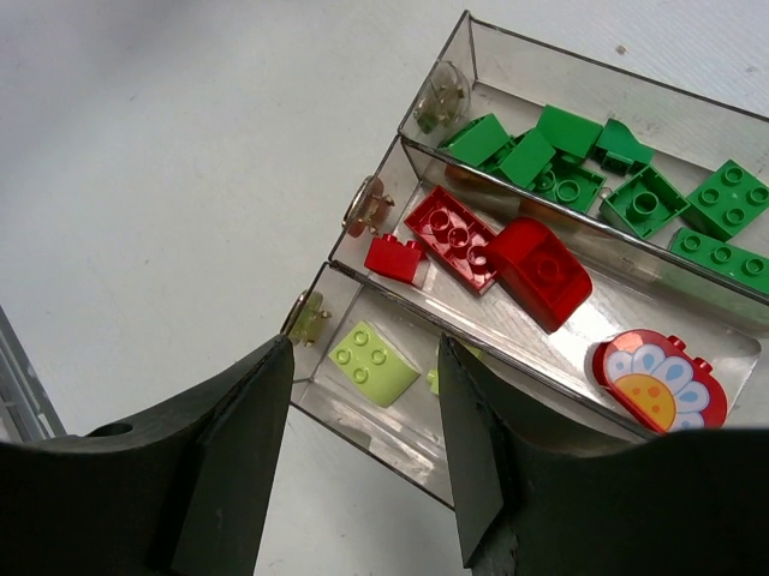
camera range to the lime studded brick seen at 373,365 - 29 centimetres
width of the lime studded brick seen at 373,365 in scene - 3 centimetres
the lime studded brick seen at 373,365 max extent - 5 centimetres
